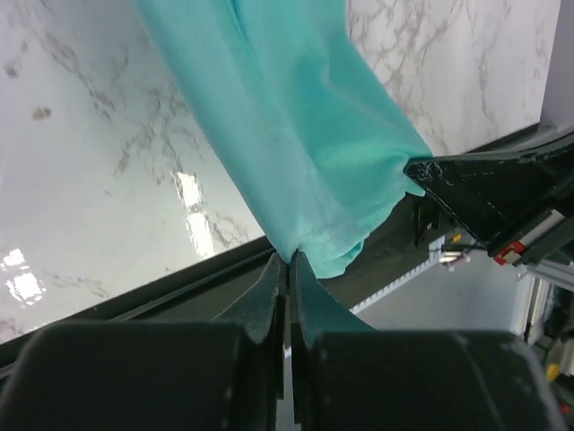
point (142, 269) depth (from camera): 10.9 inches
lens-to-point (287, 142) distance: 8.1 inches
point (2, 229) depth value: 8.6 inches
